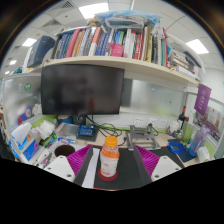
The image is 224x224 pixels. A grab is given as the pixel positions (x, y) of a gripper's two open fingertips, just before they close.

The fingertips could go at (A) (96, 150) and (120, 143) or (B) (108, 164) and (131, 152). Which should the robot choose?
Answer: A

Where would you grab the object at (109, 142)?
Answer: [[99, 147], [121, 149]]

